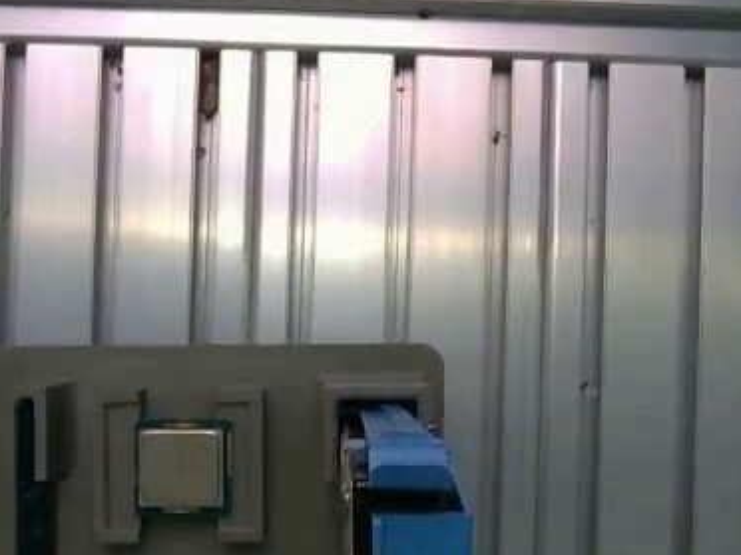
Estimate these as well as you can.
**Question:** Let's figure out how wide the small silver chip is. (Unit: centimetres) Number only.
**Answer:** 3.3

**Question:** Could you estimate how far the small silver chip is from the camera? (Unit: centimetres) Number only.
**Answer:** 29.9

